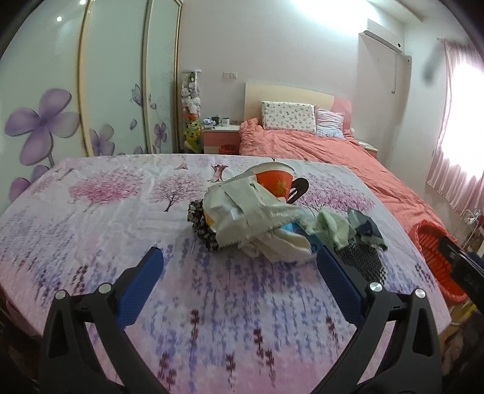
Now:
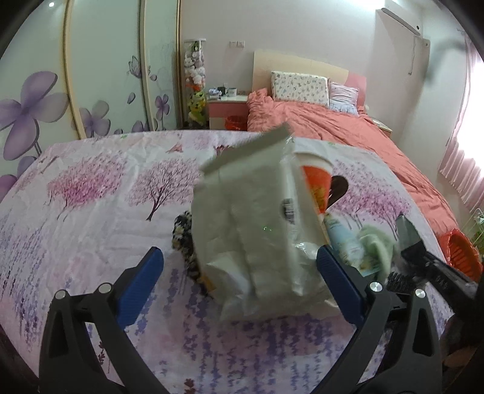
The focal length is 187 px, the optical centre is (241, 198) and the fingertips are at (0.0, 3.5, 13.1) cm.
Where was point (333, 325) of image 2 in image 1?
[301, 274]
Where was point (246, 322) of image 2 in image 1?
[236, 268]
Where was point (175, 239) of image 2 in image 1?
[190, 213]
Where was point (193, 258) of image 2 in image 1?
[203, 223]
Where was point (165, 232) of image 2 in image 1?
[180, 218]
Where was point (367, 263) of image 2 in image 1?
[319, 227]
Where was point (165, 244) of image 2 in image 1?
[179, 225]
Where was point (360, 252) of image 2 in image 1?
[314, 221]
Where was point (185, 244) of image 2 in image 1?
[196, 216]
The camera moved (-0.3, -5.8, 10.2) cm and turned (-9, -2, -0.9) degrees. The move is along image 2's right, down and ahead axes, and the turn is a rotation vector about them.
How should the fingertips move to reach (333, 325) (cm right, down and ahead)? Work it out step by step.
Same point in image 1: (301, 274)
Lens distortion: too large to triangulate
Depth by eye ≈ 13.6 cm
Right of the camera ≈ 9.1 cm
Down from the camera ≈ 12.6 cm
Offset = (right, down, depth) − fingertips = (9.1, 12.6, 13.6) − (0.0, 3.5, 13.1) = (9.1, 9.1, 0.5) cm
If I closed now, would that point be between the fingertips? no
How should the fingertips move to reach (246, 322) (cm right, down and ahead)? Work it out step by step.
Same point in image 1: (236, 268)
Lens distortion: too large to triangulate
Depth by eye ≈ 14.2 cm
Right of the camera ≈ 0.4 cm
Down from the camera ≈ 11.2 cm
Offset = (right, down, depth) − fingertips = (0.4, 11.2, 14.2) − (0.0, 3.5, 13.1) = (0.4, 7.7, 1.1) cm
If I closed now, would that point be between the fingertips? no
